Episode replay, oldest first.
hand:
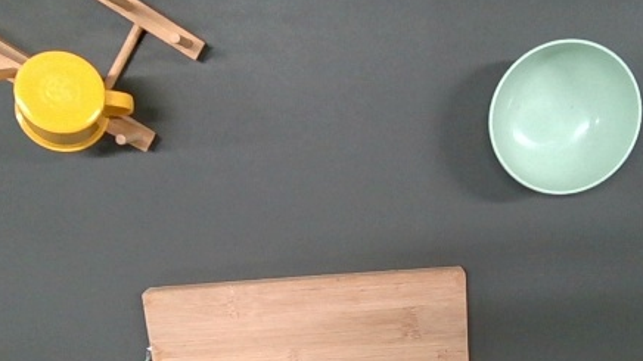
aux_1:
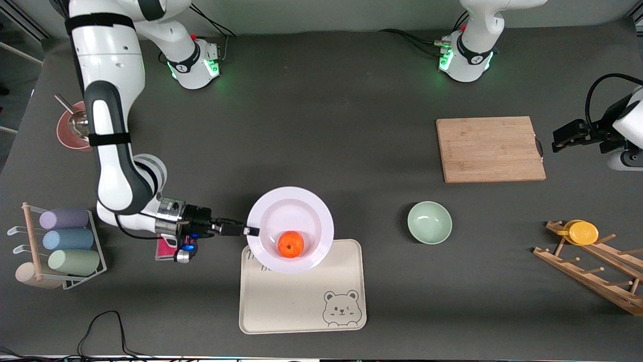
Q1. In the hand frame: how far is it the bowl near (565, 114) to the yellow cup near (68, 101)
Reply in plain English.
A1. Roughly 44 centimetres.

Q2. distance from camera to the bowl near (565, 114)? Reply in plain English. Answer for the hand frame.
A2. Roughly 54 centimetres from the viewpoint.

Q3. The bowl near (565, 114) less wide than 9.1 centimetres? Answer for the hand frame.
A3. No.

